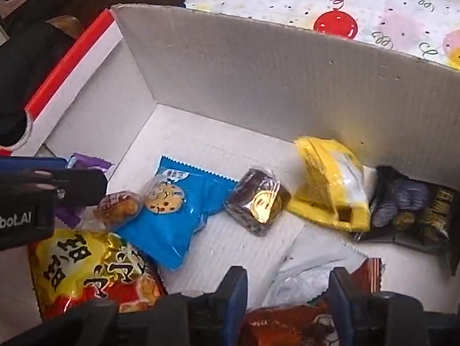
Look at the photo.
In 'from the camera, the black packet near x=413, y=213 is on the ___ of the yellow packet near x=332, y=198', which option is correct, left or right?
right
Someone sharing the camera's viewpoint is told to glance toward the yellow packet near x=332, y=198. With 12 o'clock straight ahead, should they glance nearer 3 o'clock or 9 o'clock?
3 o'clock
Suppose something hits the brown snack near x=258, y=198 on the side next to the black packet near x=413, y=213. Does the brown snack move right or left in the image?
left
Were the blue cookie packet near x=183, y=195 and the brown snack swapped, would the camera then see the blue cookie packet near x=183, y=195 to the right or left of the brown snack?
right
